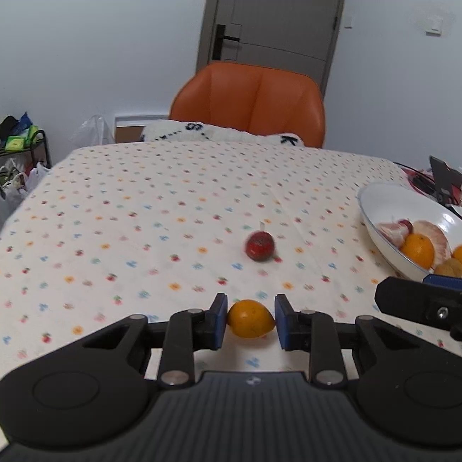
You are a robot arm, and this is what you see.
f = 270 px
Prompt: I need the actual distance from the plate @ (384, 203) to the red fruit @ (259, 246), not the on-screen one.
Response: roughly 20.0 cm

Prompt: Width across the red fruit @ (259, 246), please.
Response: roughly 2.5 cm

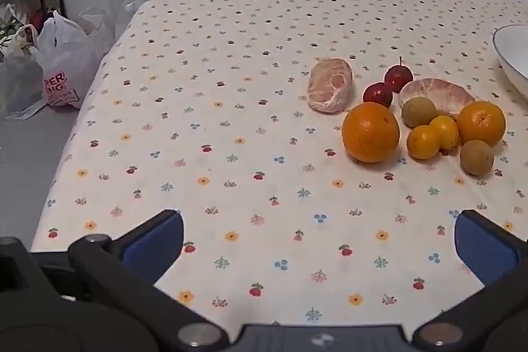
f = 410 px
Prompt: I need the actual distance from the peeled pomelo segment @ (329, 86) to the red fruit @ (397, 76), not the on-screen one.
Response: roughly 7.1 cm

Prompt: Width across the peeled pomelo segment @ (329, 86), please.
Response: roughly 3.9 cm

